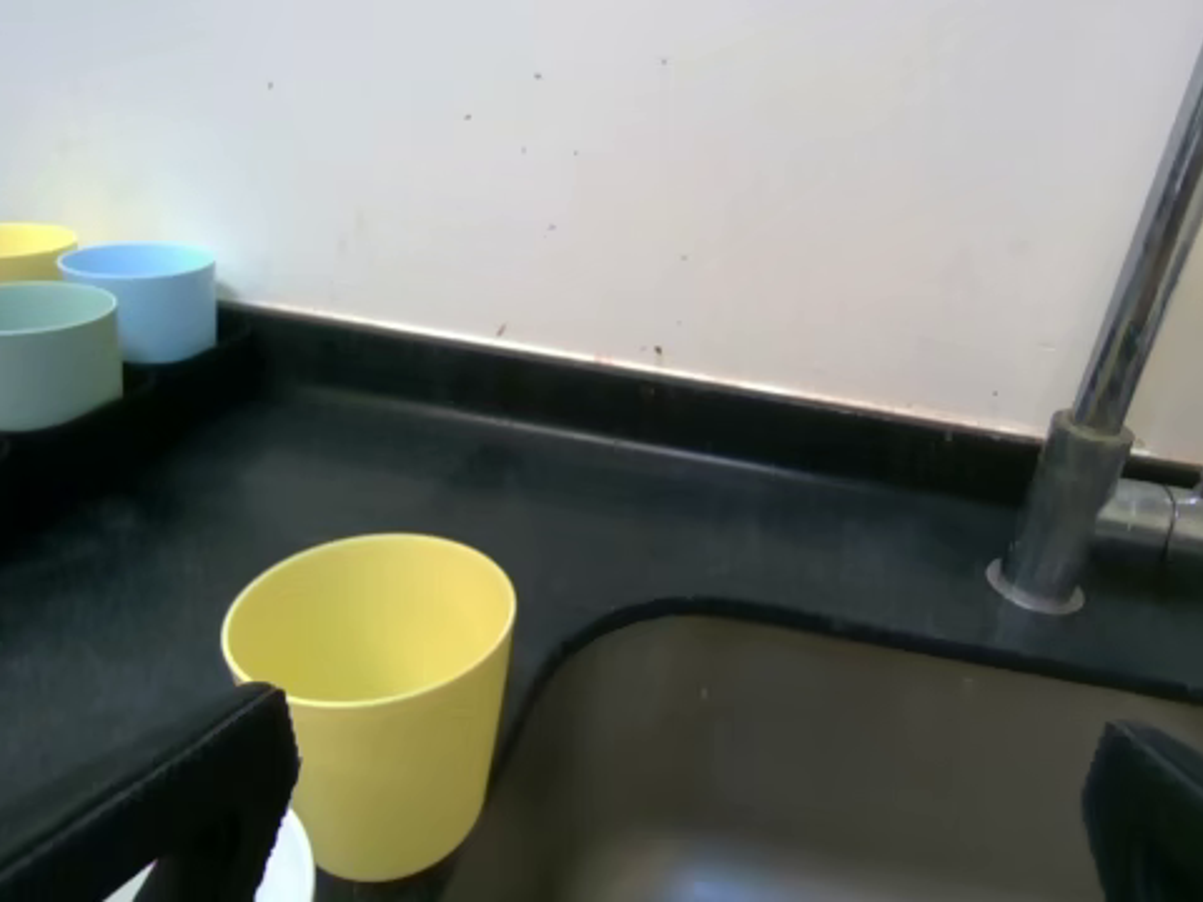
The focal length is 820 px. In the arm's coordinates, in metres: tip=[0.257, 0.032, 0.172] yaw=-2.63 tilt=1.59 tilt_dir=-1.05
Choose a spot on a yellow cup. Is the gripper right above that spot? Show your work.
Yellow cup: pixel (374, 622)
Spot straight below the gripper: below the picture
Offset right in the picture ≈ -0.098 m
Offset up in the picture ≈ 0.139 m
Picture right, in the arm's axes = (cos(yaw), sin(yaw)) = (cos(-2.63), sin(-2.63)) = (-0.872, -0.490)
Picture up, in the arm's axes = (-sin(yaw), cos(yaw)) = (0.490, -0.872)
Move = offset right * picture right + offset up * picture up = -0.098 * (-0.872, -0.490) + 0.139 * (0.490, -0.872) = (0.154, -0.073) m
Target = tip + move = (0.257, 0.032) + (0.154, -0.073) = (0.411, -0.041) m
Distance to move = sqrt(0.154^2 + (-0.073)^2) = 0.170 m
Lined up (within 0.02 m)? 0.170 >= 0.02, so no
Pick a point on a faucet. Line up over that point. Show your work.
Faucet: pixel (1164, 522)
Spot straight below the gripper: below the picture
Offset right in the picture ≈ 0.222 m
Offset up in the picture ≈ 0.257 m
Picture right, in the arm's axes = (cos(yaw), sin(yaw)) = (cos(-2.63), sin(-2.63)) = (-0.872, -0.490)
Picture up, in the arm's axes = (-sin(yaw), cos(yaw)) = (0.490, -0.872)
Move = offset right * picture right + offset up * picture up = 0.222 * (-0.872, -0.490) + 0.257 * (0.490, -0.872) = (-0.068, -0.333) m
Target = tip + move = (0.257, 0.032) + (-0.068, -0.333) = (0.189, -0.301) m
Distance to move = sqrt((-0.068)^2 + (-0.333)^2) = 0.340 m
Lined up to begin with (within 0.02 m)? 0.340 >= 0.02, so no
